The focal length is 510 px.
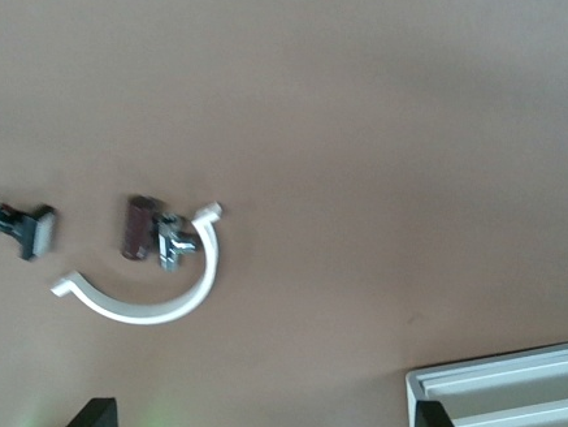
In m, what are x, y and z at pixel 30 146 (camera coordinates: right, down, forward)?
(-0.240, -0.063, 0.485)

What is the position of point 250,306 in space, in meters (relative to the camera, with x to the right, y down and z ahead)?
(-0.039, 0.107, 0.576)

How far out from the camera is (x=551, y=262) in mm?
571

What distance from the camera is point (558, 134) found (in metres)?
0.51

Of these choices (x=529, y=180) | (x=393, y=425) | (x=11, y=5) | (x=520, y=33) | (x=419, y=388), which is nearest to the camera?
(x=11, y=5)

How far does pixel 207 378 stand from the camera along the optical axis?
619mm

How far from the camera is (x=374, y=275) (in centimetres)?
56.7

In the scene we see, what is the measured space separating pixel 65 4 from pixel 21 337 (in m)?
0.37

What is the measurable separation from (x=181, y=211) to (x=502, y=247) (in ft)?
1.17

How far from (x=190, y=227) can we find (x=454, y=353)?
0.36 meters

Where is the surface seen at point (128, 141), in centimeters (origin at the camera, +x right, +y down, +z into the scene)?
(-14.9, -6.8, 48.8)

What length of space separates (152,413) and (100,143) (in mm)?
357

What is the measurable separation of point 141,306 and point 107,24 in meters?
0.29

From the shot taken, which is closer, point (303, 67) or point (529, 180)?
point (303, 67)

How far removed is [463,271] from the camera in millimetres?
570

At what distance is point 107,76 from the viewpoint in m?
0.46

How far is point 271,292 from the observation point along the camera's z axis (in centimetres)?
56.9

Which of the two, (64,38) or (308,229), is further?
(308,229)

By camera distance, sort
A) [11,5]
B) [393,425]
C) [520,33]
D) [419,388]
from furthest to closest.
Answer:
[393,425] > [419,388] > [520,33] > [11,5]

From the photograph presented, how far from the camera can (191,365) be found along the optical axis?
0.61m

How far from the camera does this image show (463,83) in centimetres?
47.9

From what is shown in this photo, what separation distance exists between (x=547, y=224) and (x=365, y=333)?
0.791 ft

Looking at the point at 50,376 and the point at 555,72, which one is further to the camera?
the point at 50,376
